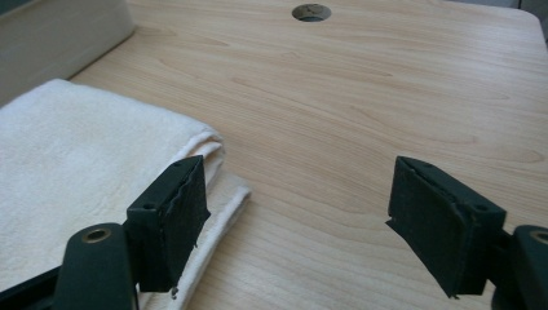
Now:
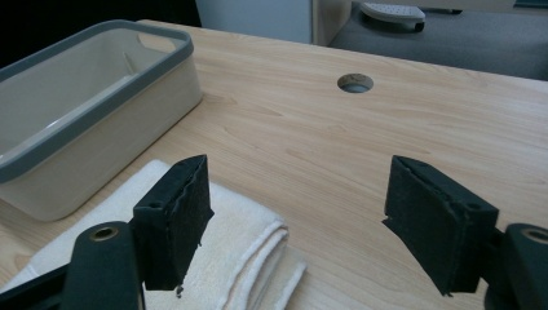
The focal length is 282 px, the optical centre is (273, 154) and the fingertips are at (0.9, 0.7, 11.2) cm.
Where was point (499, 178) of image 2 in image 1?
[464, 96]
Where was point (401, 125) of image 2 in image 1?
[361, 51]
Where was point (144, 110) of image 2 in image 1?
[48, 29]
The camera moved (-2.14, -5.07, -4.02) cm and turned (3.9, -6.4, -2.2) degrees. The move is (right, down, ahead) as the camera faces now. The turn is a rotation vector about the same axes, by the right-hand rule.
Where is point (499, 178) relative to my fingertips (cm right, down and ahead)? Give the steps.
In image 1: (464, 96)
Lens distortion: small
Without the rotation = (464, 96) rotated by (-3.9, 6.4, 2.2) degrees = (513, 120)
Shift in y = 120 - 178 = -58 px
Pixels from centre = 120 - 154 = -34 px
Depth = (focal length * move down - pixels from centre * move ahead) / shift = (282 * (-5.07) - (-34) * (-4.02)) / (-58) = (-1429.74 - 136.68) / (-58) = -1566.42 / (-58) = 27.0 cm
Right of the camera: about 21.9 cm
Down from the camera: about 2.4 cm
Offset = (right, down, depth) - fingertips = (21.9, 2.4, 27.0) - (0.9, 0.7, 11.2) = (21.0, 1.7, 15.8) cm
Is that point where the fingertips would close? no
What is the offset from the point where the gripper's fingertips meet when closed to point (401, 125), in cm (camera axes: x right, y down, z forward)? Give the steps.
In image 1: (361, 51)
Lens distortion: small
Without the rotation = (361, 51) rotated by (-3.9, 6.4, 2.2) degrees = (398, 72)
Shift in y = 72 - 125 = -53 px
Pixels from centre = 72 - 154 = -82 px
Depth = (focal length * move down - pixels from centre * move ahead) / shift = (282 * (-5.07) - (-82) * (-4.02)) / (-53) = (-1429.74 - 329.64) / (-53) = -1759.38 / (-53) = 33.2 cm
Right of the camera = (x - centre x) * depth / focal length = (401 - 273) * 33.2 / 282 = 15.1 cm
Down from the camera = (y - centre y) * depth / focal length = (125 - 154) * 33.2 / 282 = -3.4 cm
Offset = (right, down, depth) - fingertips = (15.1, -3.4, 33.2) - (0.9, 0.7, 11.2) = (14.2, -4.1, 22.0) cm
Is that point where the fingertips would close? no
